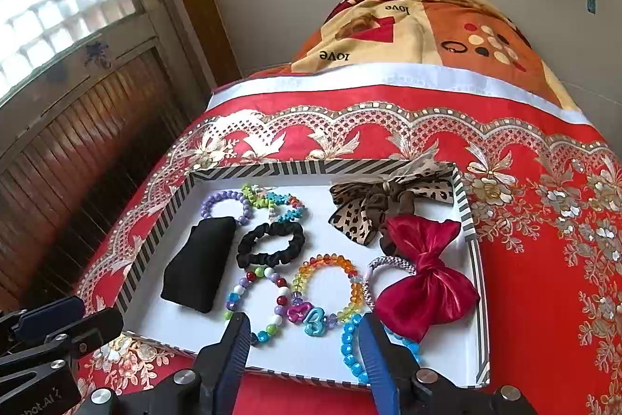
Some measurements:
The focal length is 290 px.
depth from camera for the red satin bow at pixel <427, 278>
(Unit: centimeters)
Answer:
21.3cm.
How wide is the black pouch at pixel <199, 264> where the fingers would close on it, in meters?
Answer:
0.049m.
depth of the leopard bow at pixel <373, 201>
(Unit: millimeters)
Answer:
271mm.
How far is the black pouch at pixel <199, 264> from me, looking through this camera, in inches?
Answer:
10.2in.
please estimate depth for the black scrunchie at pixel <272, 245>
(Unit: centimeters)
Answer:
29.5cm.
